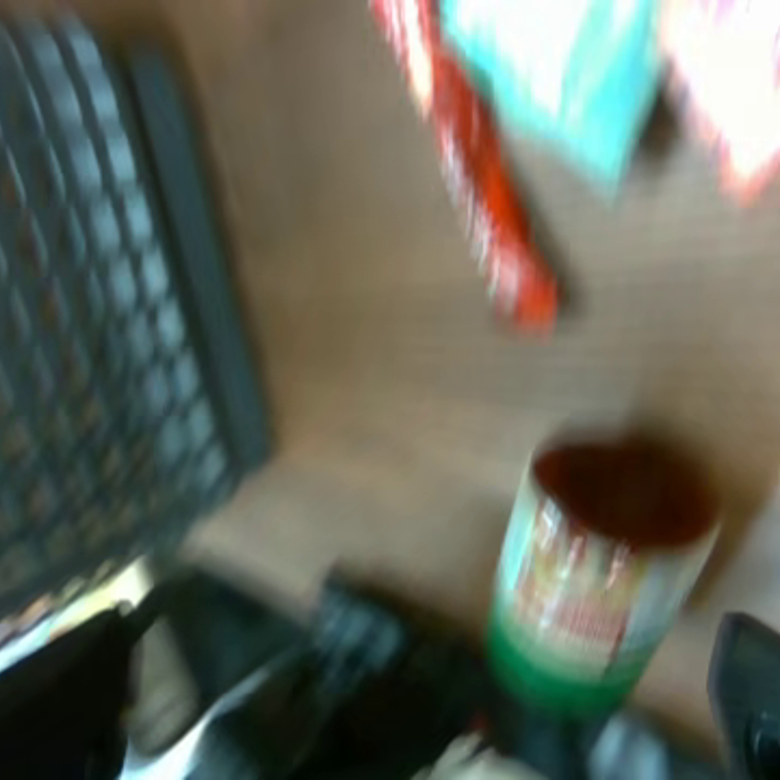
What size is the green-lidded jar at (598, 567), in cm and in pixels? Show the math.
Physical span ≈ 10.5 cm
Opposite edges: (552, 709), (643, 435)
Span in the image = √((643 − 552)² + (709 − 435)²) = 289 px
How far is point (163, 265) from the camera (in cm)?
46.1
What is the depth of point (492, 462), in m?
0.34
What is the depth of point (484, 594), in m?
0.38
